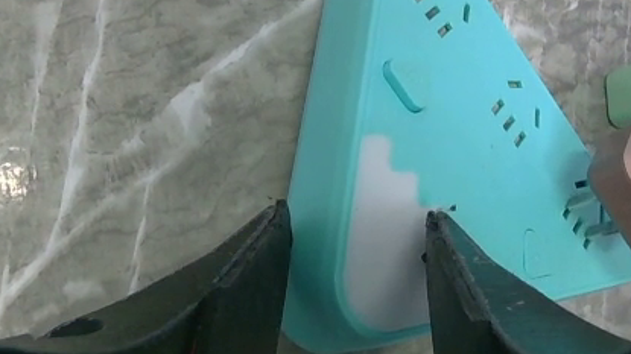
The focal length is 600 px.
One statement says the power strip is right of the image centre; another says it is left. Which should be accepted, the first or the second?
[1] the first [2] the second

[1] the first

If I poke the power strip on its left side, will it slide toward the centre of the photo?
[1] no [2] yes

[1] no

